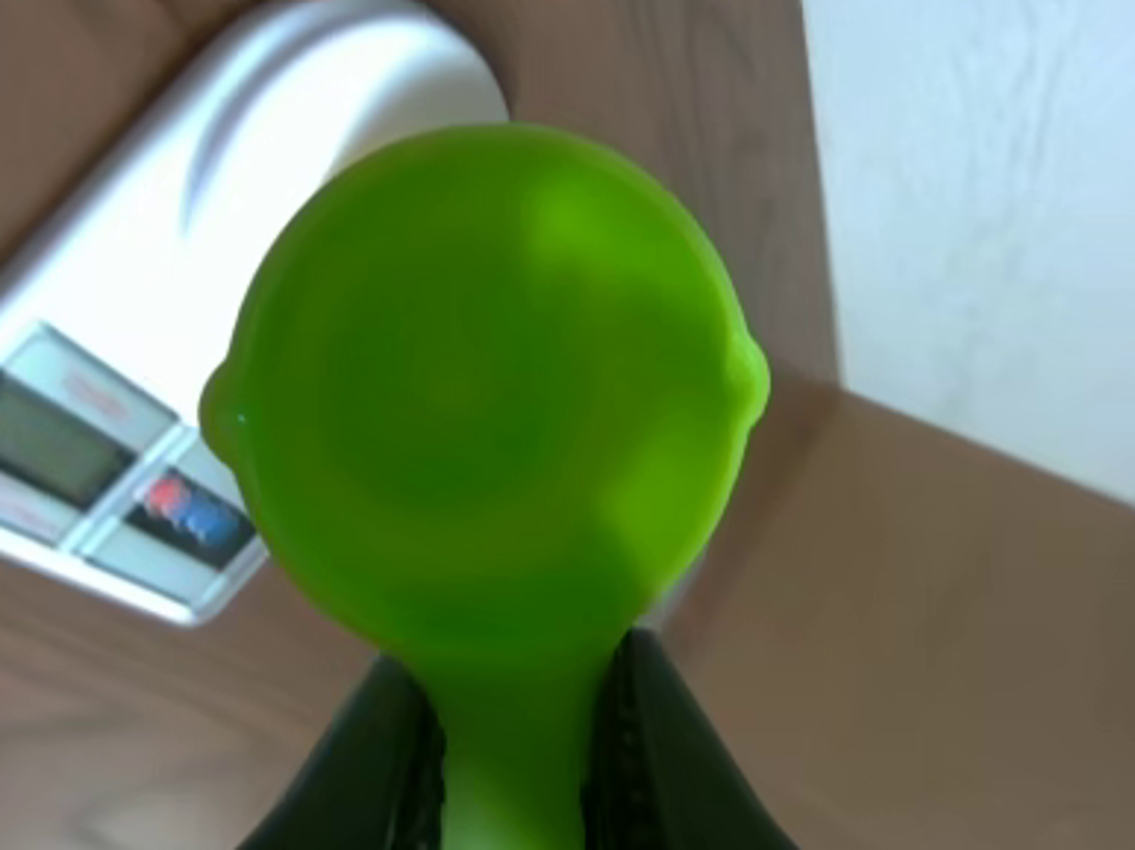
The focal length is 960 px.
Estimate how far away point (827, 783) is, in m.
0.851
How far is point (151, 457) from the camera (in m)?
0.306
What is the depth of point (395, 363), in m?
0.079
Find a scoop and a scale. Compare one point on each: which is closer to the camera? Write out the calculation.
Scoop: at (483, 398), depth ≈ 7.9 cm
Scale: at (27, 445), depth ≈ 27.0 cm
Comparison: 7.9 < 27.0
Closer: scoop
